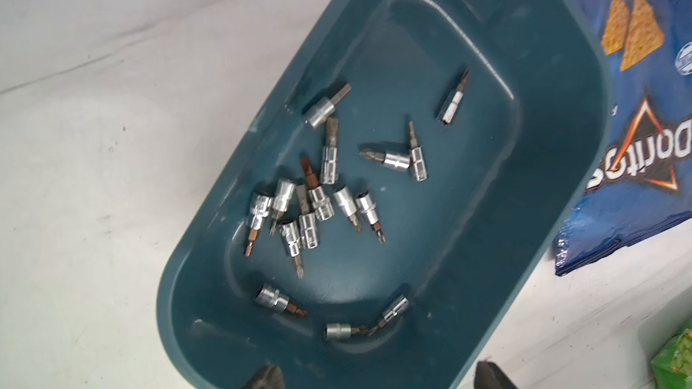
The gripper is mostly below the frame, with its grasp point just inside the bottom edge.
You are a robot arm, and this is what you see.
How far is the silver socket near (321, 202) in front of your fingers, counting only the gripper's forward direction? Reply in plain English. 10.6 centimeters along the approach axis.
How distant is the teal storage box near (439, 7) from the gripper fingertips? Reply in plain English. About 19.6 centimeters from the teal storage box.
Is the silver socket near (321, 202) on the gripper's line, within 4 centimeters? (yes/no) yes
